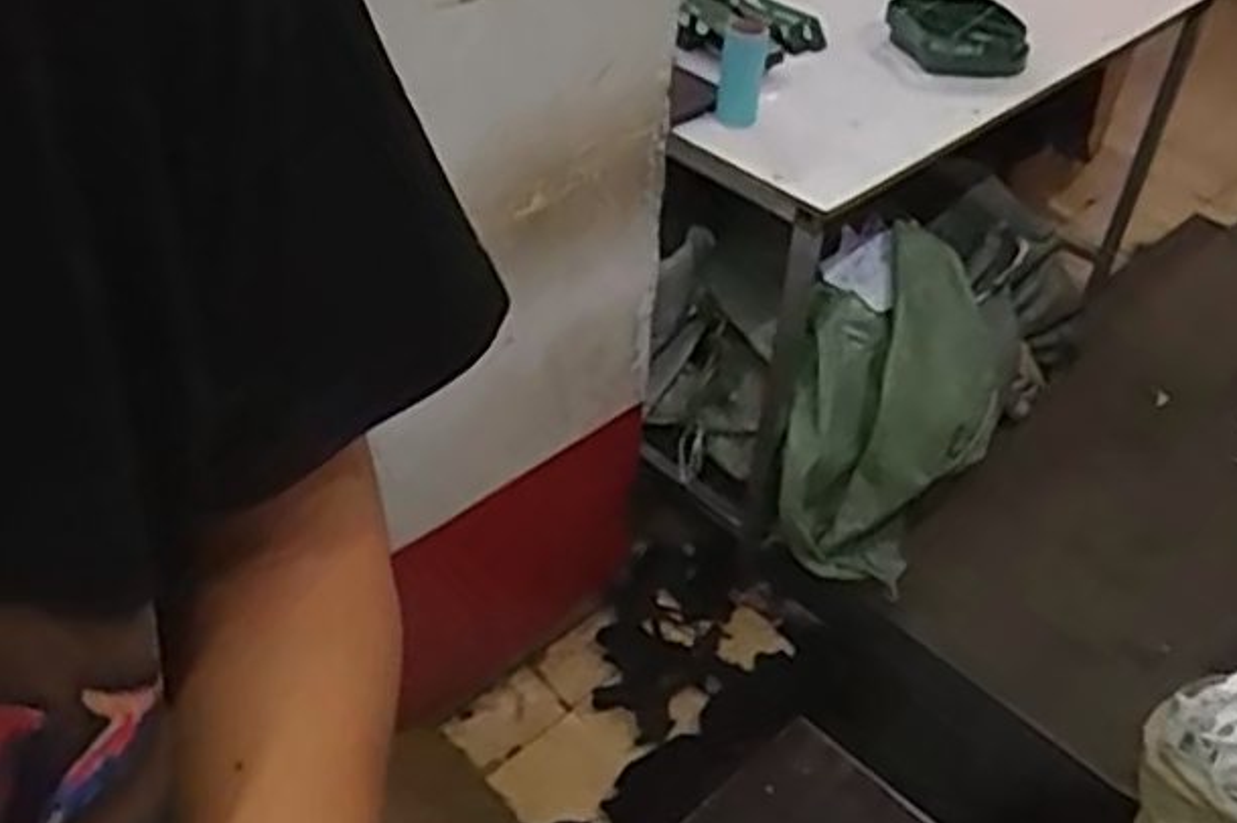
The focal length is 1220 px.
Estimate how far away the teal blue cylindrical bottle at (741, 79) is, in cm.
167.1
